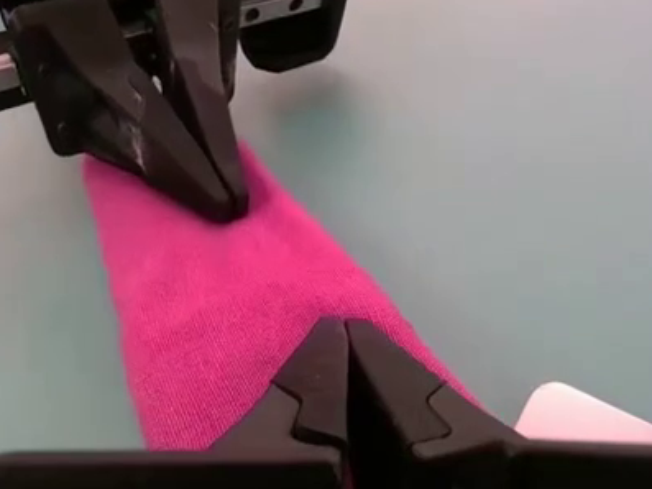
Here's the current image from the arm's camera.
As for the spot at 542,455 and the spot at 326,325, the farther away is the spot at 326,325.
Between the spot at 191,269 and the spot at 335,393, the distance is 7.4 centimeters.
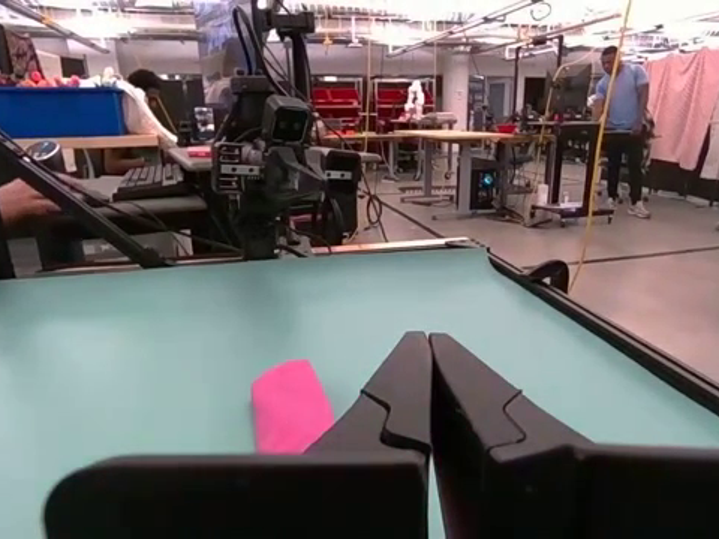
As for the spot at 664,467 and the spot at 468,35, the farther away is the spot at 468,35.
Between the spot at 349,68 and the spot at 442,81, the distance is 96.8 centimeters.
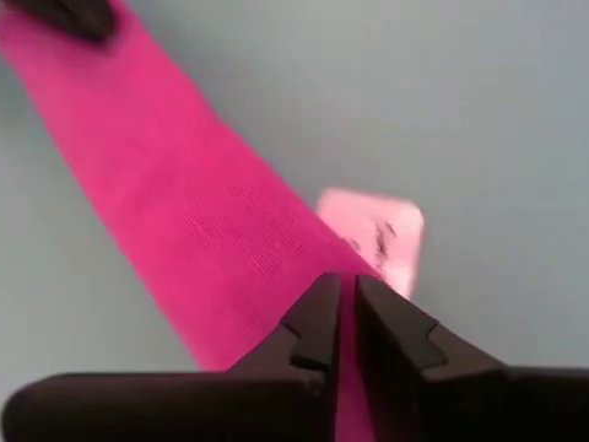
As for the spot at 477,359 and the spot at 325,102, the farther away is the spot at 325,102.
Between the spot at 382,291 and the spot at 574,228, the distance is 10.4 centimeters.
